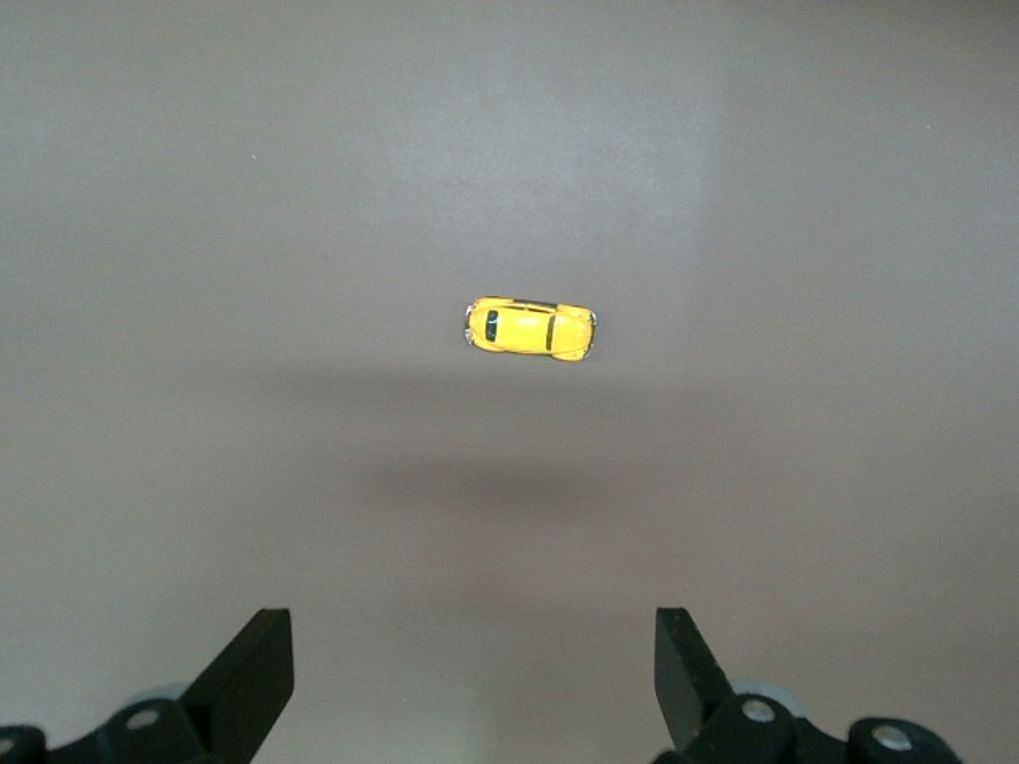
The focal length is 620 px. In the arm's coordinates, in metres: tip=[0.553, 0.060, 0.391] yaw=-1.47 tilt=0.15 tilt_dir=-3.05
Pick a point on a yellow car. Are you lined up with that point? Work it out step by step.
Yellow car: pixel (500, 325)
Spot straight below the gripper: (503, 353)
Offset right in the picture ≈ -0.001 m
Offset up in the picture ≈ 0.029 m
Picture right, in the arm's axes = (cos(yaw), sin(yaw)) = (cos(-1.47), sin(-1.47)) = (0.101, -0.995)
Picture up, in the arm's axes = (-sin(yaw), cos(yaw)) = (0.995, 0.101)
Move = offset right × picture right + offset up × picture up = -0.001 × (0.101, -0.995) + 0.029 × (0.995, 0.101) = (0.029, 0.004) m
New position = tip + move = (0.553, 0.060) + (0.029, 0.004) = (0.582, 0.064) m
Distance to move = √(0.029² + 0.004²) = 0.029 m
Lined up (within 0.02 m)? 0.029 ≥ 0.02, so no
